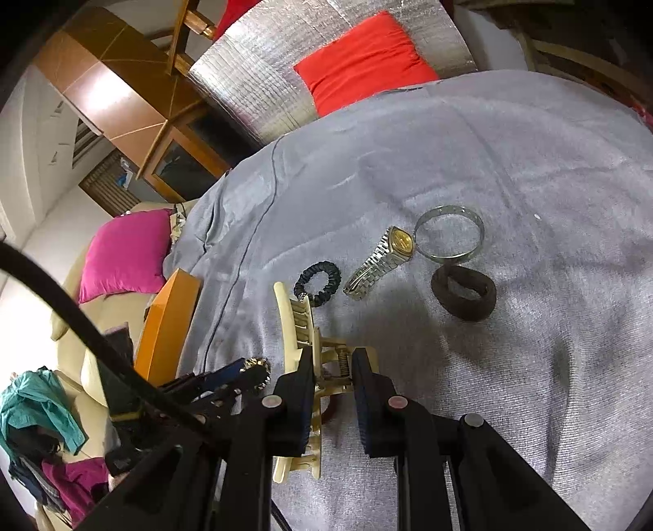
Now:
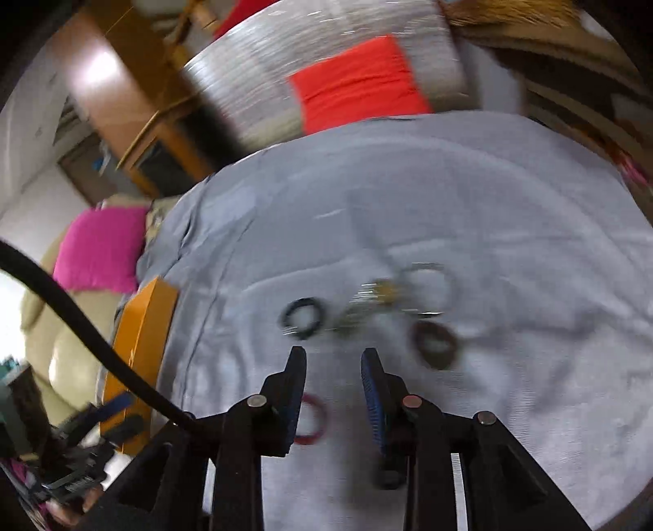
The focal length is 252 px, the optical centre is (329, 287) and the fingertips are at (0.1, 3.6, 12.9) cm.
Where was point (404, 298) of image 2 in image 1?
[424, 246]
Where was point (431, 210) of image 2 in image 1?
[446, 158]
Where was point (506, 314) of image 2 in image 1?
[543, 251]
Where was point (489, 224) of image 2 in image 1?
[509, 163]
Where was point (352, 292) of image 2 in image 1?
[368, 250]
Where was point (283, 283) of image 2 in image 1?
[299, 253]
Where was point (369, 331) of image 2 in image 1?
[386, 287]
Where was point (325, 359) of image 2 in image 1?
[343, 322]
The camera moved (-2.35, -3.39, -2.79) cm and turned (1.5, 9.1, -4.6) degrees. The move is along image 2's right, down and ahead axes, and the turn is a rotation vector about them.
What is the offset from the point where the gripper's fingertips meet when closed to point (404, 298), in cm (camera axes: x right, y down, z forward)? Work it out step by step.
Same point in image 1: (424, 246)
Lens distortion: small
Without the rotation = (424, 246) rotated by (-1.5, -9.1, 4.6) degrees = (383, 260)
Shift in y = 260 - 298 = -38 px
Pixels from centre = 260 - 287 = -27 px
Depth = (focal length * move down - pixels from centre * move ahead) / shift = (252 * (-3.39) - (-27) * (-2.79)) / (-38) = (-854.28 - 75.33) / (-38) = -929.61 / (-38) = 24.5 cm
Right of the camera ~ 7.5 cm
Down from the camera ~ 1.1 cm
Offset = (right, down, depth) - fingertips = (7.5, 1.1, 24.5) - (0.1, 3.6, 12.9) = (7.4, -2.5, 11.6) cm
Between the fingers? no
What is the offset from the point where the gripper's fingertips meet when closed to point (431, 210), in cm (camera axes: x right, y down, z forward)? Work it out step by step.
Same point in image 1: (446, 158)
Lens distortion: too large to triangulate
Depth by eye ~ 29.4 cm
Right of the camera ~ 13.1 cm
Down from the camera ~ -9.9 cm
Offset = (right, down, depth) - fingertips = (13.1, -9.9, 29.4) - (0.1, 3.6, 12.9) = (13.0, -13.5, 16.5) cm
Between the fingers? no
